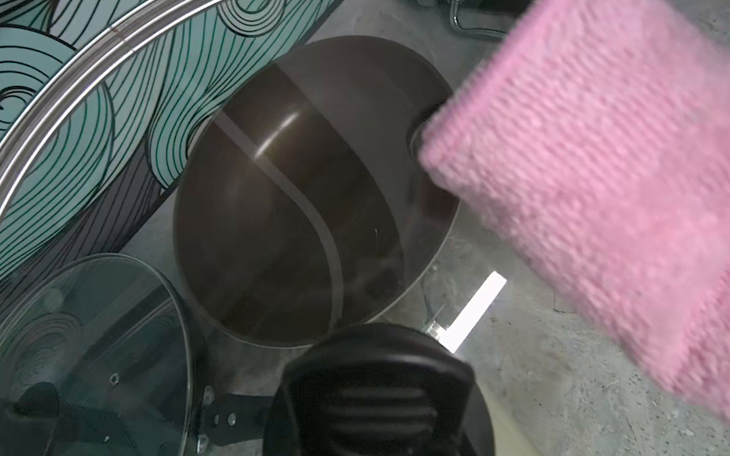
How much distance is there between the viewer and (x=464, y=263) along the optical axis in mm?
380

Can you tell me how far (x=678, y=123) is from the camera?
8.3 centimetres

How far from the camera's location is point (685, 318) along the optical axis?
9.3cm

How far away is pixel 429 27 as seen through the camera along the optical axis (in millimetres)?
506

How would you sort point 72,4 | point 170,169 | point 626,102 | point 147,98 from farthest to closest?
point 170,169 > point 147,98 > point 72,4 > point 626,102

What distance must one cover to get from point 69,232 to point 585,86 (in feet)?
2.155

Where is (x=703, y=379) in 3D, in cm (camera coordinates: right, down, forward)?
(8.3, 3.5, 9.4)

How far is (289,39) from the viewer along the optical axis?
606 mm

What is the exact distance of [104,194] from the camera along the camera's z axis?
555mm

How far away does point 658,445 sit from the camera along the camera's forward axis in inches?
11.18

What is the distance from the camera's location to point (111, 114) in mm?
508

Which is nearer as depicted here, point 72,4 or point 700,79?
point 700,79

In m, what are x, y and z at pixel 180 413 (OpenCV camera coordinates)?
(-0.159, 0.149, 0.345)

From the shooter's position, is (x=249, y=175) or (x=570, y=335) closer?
(x=570, y=335)

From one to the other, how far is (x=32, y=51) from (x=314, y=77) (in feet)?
0.978

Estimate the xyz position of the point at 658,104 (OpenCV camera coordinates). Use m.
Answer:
(0.063, -0.025, 0.081)

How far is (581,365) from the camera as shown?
31.8 cm

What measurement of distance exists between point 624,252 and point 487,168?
37 mm

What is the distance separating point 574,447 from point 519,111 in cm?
31.6

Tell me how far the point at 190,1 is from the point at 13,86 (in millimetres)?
422

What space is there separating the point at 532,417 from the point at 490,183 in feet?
0.983

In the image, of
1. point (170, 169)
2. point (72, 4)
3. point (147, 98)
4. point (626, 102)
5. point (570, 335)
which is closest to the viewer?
point (626, 102)

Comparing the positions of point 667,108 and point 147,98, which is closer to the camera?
point 667,108
